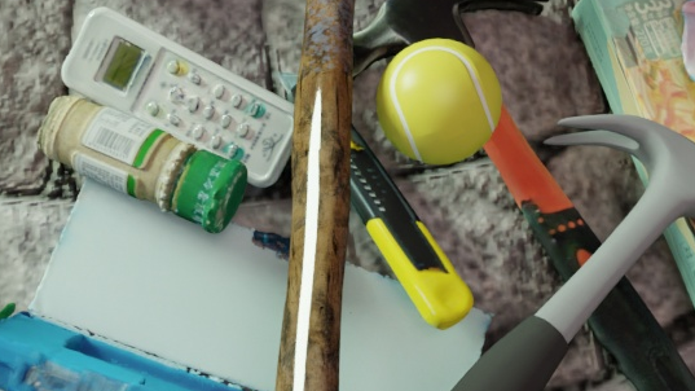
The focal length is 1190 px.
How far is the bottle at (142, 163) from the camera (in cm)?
63.2
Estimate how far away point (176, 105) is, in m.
0.643
